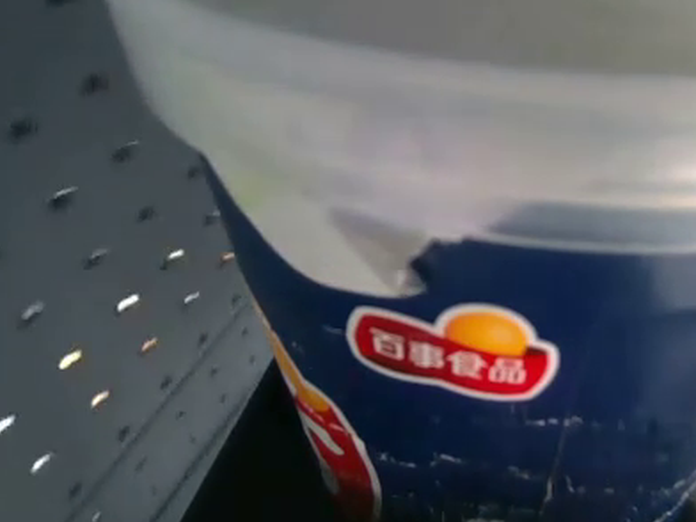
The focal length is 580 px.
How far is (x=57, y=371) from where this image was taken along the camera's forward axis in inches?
7.61

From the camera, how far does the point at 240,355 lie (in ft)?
0.959

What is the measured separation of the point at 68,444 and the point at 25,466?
0.016 m

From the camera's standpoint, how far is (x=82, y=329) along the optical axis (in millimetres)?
197

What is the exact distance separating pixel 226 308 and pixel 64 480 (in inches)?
3.54

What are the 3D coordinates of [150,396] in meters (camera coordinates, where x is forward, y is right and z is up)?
(0.239, -0.076, -0.053)

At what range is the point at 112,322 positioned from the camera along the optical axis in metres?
0.208

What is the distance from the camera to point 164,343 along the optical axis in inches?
9.29

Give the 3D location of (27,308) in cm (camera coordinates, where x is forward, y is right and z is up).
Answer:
(17.7, -8.9, -1.3)

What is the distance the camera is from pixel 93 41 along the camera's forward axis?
16.9 cm

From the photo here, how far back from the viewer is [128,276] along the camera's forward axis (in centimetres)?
20.8

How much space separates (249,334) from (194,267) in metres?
0.067

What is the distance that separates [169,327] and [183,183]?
0.057 metres

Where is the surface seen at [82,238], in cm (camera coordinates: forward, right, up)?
(18.6, -7.8, 0.6)

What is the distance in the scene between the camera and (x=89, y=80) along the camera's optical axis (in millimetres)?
176

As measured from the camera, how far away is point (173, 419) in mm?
258
